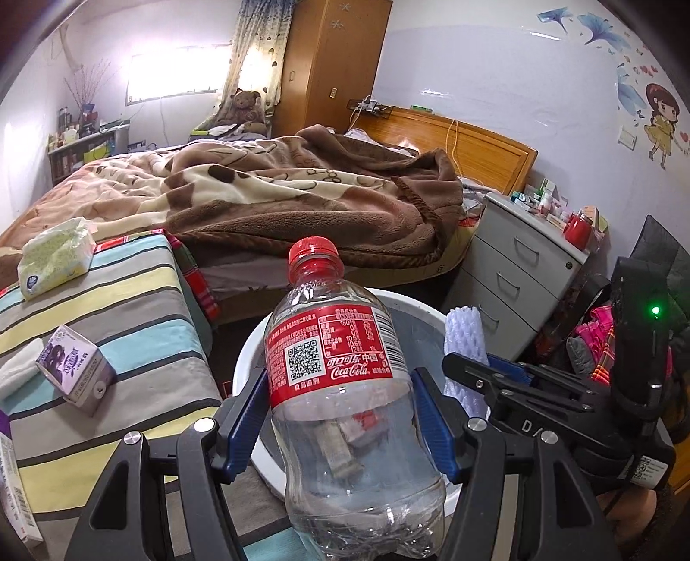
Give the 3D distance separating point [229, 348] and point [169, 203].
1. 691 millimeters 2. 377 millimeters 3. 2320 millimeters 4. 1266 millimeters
2.
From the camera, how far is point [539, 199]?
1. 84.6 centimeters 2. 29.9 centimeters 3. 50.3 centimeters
1.
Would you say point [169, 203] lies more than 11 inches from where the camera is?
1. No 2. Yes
2.
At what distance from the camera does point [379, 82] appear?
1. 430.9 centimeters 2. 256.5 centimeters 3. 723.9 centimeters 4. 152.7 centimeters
4.
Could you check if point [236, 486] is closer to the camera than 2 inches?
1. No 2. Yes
1.
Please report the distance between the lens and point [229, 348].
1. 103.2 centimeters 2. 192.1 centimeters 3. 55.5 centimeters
3.
